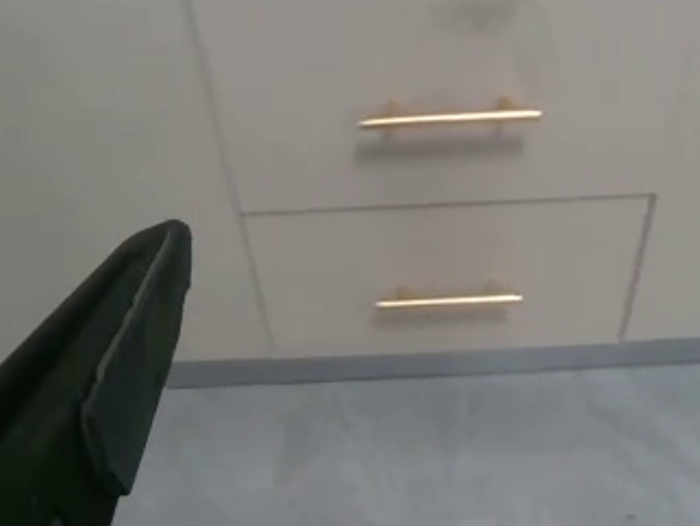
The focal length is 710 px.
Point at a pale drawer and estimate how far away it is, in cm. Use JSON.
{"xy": [564, 40], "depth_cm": 58.2}
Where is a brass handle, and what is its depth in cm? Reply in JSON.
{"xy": [505, 114], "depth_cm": 61.7}
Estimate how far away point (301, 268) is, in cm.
74.1
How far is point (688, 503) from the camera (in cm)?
73.2
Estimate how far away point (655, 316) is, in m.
0.833
